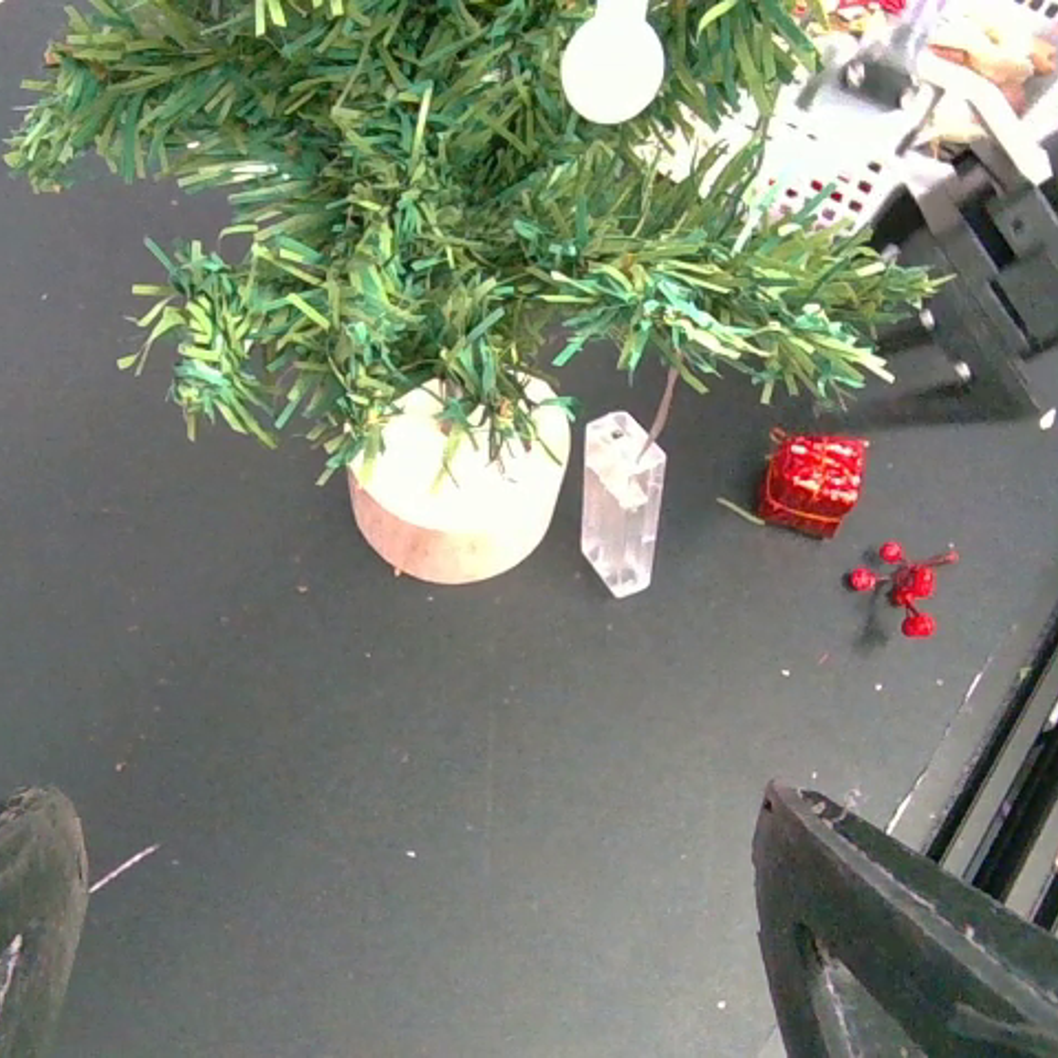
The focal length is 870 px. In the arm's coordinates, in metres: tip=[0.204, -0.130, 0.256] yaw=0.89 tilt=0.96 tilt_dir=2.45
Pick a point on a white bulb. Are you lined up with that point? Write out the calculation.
White bulb: pixel (616, 60)
Where the gripper would land, going straight down: (418, 965)
Offset right in the picture ≈ 0.028 m
Offset up in the picture ≈ 0.108 m
Picture right, in the arm's axes = (cos(yaw), sin(yaw)) = (cos(0.89), sin(0.89)) = (0.629, 0.777)
Picture up, in the arm's axes = (-sin(yaw), cos(yaw)) = (-0.777, 0.629)
Move = offset right × picture right + offset up × picture up = 0.028 × (0.629, 0.777) + 0.108 × (-0.777, 0.629) = (-0.066, 0.090) m
Goal = tip + move = (0.204, -0.130) + (-0.066, 0.090) = (0.138, -0.040) m
Distance to move = √((-0.066)² + 0.090²) = 0.112 m
Lined up (within 0.02 m)? 0.112 ≥ 0.02, so no
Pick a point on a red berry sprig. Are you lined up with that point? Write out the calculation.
Red berry sprig: pixel (909, 583)
Where the gripper would land, going straight down: (418, 965)
Offset right in the picture ≈ 0.213 m
Offset up in the picture ≈ 0.150 m
Picture right, in the arm's axes = (cos(yaw), sin(yaw)) = (cos(0.89), sin(0.89)) = (0.629, 0.777)
Picture up, in the arm's axes = (-sin(yaw), cos(yaw)) = (-0.777, 0.629)
Move = offset right × picture right + offset up × picture up = 0.213 × (0.629, 0.777) + 0.150 × (-0.777, 0.629) = (0.017, 0.260) m
Goal = tip + move = (0.204, -0.130) + (0.017, 0.260) = (0.221, 0.130) m
Distance to move = √(0.017² + 0.260²) = 0.261 m
Lined up (within 0.02 m)? 0.261 ≥ 0.02, so no
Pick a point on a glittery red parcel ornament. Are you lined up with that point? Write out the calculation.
Glittery red parcel ornament: pixel (810, 490)
Where the gripper would land, going straight down: (418, 965)
Offset right in the picture ≈ 0.169 m
Offset up in the picture ≈ 0.184 m
Picture right, in the arm's axes = (cos(yaw), sin(yaw)) = (cos(0.89), sin(0.89)) = (0.629, 0.777)
Picture up, in the arm's axes = (-sin(yaw), cos(yaw)) = (-0.777, 0.629)
Move = offset right × picture right + offset up × picture up = 0.169 × (0.629, 0.777) + 0.184 × (-0.777, 0.629) = (-0.037, 0.247) m
Goal = tip + move = (0.204, -0.130) + (-0.037, 0.247) = (0.167, 0.117) m
Distance to move = √((-0.037)² + 0.247²) = 0.250 m
Lined up (within 0.02 m)? 0.250 ≥ 0.02, so no
